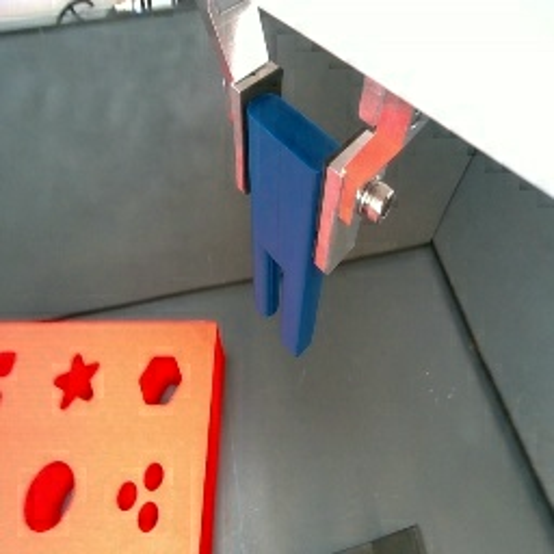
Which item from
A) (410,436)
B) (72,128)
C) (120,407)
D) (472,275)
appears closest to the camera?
(120,407)

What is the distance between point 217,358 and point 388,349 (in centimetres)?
17.2

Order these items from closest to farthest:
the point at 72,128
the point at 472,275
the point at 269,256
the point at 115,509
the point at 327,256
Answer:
the point at 327,256
the point at 269,256
the point at 115,509
the point at 72,128
the point at 472,275

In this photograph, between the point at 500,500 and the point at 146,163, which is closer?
the point at 500,500

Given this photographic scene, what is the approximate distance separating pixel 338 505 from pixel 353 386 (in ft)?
0.268

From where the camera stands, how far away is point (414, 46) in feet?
0.229

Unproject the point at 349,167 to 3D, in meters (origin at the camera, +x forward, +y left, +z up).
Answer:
(0.107, -0.025, 0.027)

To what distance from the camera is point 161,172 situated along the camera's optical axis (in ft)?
1.128

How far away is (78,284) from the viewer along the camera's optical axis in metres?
0.355

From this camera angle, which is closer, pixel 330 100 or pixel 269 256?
pixel 269 256

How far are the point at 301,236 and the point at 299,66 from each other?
0.254 meters

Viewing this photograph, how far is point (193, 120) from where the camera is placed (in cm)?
33.9

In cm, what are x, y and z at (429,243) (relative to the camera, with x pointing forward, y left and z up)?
(40.0, -18.8, 3.2)

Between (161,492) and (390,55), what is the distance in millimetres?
250

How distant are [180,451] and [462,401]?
0.844 ft

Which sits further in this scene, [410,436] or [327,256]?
[410,436]

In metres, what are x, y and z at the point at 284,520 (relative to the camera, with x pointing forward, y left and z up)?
(0.278, -0.012, -0.150)

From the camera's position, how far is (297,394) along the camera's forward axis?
0.324 metres

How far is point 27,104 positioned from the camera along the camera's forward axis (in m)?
0.320

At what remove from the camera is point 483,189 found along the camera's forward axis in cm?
36.2

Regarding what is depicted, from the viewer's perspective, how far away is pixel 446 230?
0.382 metres

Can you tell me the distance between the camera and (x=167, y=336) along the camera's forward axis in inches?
11.73

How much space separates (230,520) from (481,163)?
1.226ft
